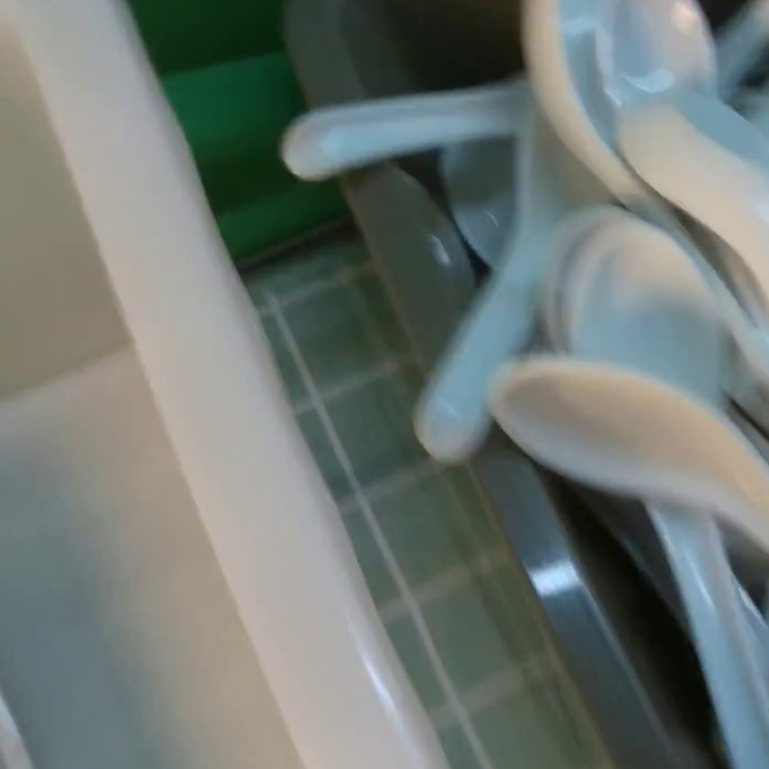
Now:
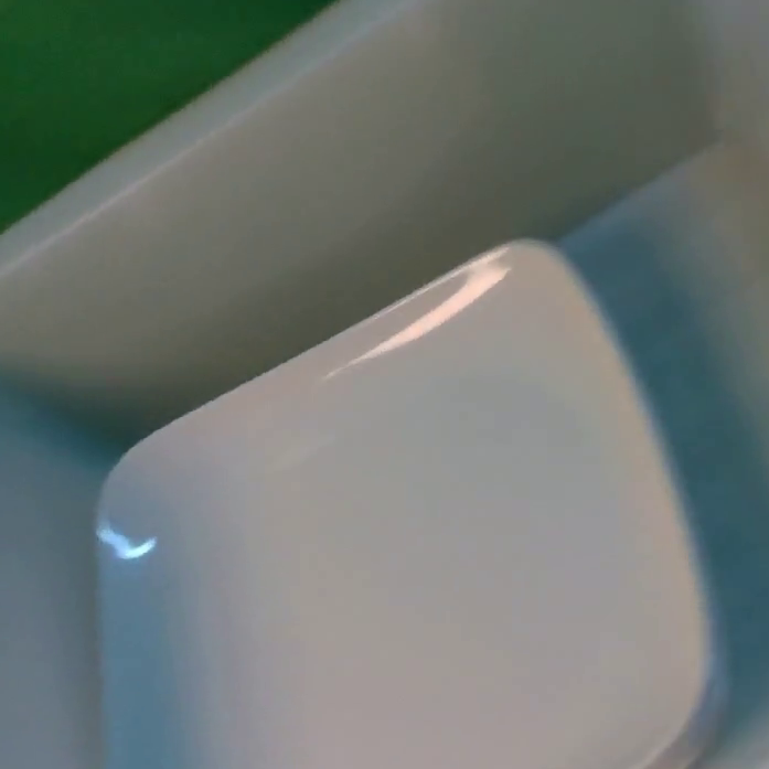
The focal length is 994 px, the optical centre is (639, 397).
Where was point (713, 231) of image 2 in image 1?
[138, 421]
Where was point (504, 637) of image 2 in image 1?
out of view
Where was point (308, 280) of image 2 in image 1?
out of view
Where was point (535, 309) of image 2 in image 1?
out of view
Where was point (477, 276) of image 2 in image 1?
out of view
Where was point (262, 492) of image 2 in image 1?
out of view
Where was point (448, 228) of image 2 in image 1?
out of view
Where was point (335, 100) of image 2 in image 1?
out of view
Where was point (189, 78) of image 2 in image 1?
out of view
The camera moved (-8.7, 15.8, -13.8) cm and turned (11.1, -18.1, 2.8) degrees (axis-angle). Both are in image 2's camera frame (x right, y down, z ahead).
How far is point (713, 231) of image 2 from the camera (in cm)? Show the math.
Match in image 1: (138, 421)
Lens distortion: small
With the camera's turn undone = (138, 421) rotated by (-11.1, 18.1, -2.8) degrees = (487, 622)
Parallax in y = 622 - 231 = 391 px
Pixels from centre = 622 - 397 = 225 px
Depth = (focal length × move down - pixels from centre × move ahead) / parallax = (994 × 15.8 - 225 × (-13.8)) / 391 = (15705.2 - (-3105)) / 391 = 18810.2 / 391 = 48.1 cm
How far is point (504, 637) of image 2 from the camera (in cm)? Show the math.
Match in image 1: out of view, so can't triangulate
Depth ≈ 39.0 cm
